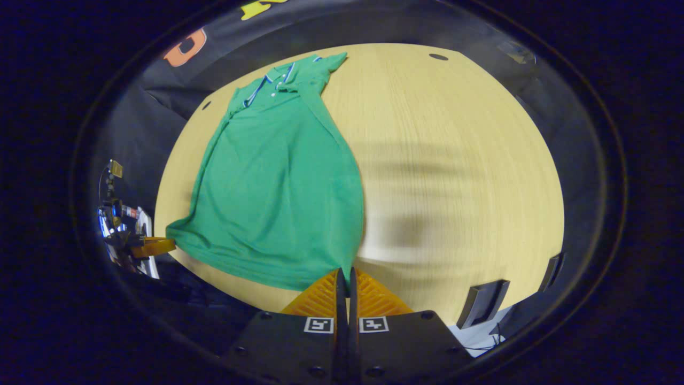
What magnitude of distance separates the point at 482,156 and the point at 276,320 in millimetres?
271

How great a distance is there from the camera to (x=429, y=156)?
18.1cm

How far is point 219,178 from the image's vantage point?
243mm

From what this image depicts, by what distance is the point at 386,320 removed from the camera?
0.062 m

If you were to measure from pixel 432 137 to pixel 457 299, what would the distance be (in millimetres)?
226

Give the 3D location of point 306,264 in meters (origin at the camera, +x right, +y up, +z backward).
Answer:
(-0.040, -0.084, -0.172)

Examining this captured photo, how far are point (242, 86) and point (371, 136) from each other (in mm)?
512

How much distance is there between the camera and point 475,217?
149mm

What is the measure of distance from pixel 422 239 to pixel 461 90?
0.309 meters

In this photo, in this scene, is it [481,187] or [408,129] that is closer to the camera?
[481,187]

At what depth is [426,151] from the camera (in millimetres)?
184

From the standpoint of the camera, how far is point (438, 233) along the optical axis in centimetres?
15.6

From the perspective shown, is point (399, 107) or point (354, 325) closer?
point (354, 325)

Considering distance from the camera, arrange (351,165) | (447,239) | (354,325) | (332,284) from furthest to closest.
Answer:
(351,165)
(447,239)
(332,284)
(354,325)

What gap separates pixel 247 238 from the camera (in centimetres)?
19.6

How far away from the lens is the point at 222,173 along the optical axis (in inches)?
9.64

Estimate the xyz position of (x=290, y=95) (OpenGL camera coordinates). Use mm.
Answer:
(-100, 221, -266)

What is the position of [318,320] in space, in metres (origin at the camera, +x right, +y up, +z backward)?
(-0.012, -0.069, -0.063)

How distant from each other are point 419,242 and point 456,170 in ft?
0.340

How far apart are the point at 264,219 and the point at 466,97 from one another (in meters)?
0.390

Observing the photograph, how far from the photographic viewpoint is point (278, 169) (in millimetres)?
214

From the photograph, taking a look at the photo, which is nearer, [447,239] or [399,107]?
[447,239]

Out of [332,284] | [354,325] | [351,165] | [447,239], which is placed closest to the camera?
[354,325]
